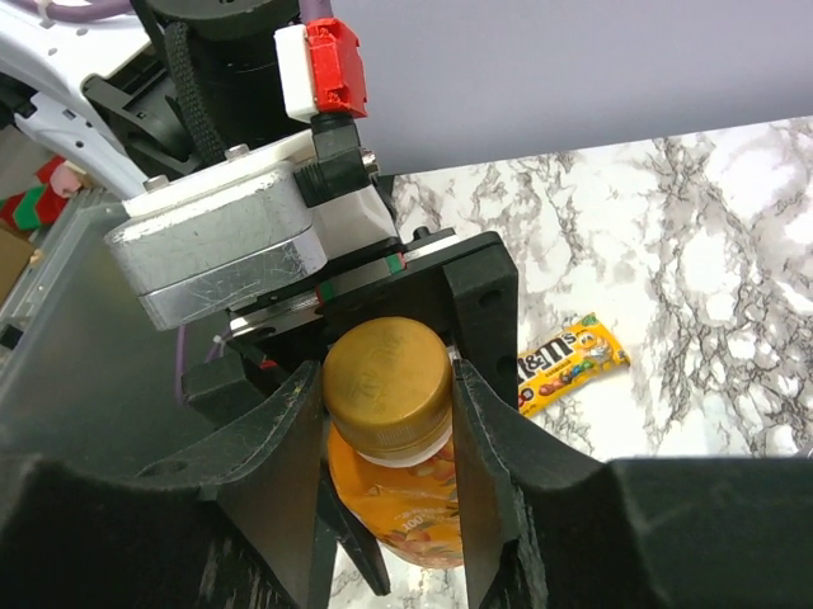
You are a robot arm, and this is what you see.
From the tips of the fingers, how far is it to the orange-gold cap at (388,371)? approx 0.2 cm
